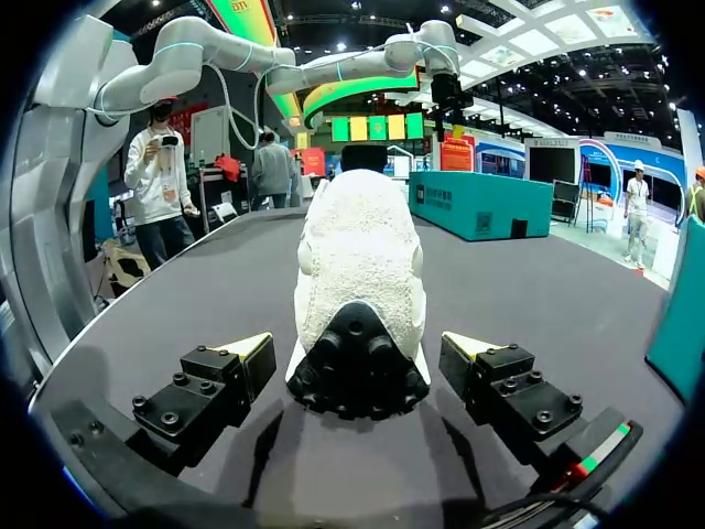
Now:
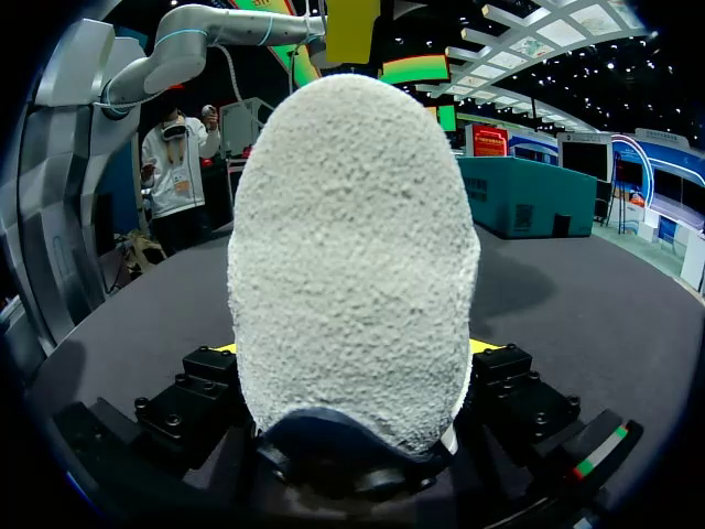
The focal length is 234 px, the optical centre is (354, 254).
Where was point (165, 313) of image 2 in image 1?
[179, 314]
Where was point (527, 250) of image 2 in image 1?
[486, 250]
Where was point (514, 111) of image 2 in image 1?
[482, 118]
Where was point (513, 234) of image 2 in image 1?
[475, 237]
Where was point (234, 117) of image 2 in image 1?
[205, 124]
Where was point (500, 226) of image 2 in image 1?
[463, 231]
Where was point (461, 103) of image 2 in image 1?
[429, 110]
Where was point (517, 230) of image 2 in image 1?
[478, 234]
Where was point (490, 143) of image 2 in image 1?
[457, 150]
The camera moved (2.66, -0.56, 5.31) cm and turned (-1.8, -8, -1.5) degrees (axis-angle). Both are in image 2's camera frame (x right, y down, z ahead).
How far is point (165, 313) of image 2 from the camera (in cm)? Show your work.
Match in image 1: (179, 314)
Lens distortion: too large to triangulate
Depth ≈ 17.8 cm
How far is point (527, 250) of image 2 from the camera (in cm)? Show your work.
Match in image 1: (486, 250)
Lens distortion: too large to triangulate
Depth ≈ 28.7 cm
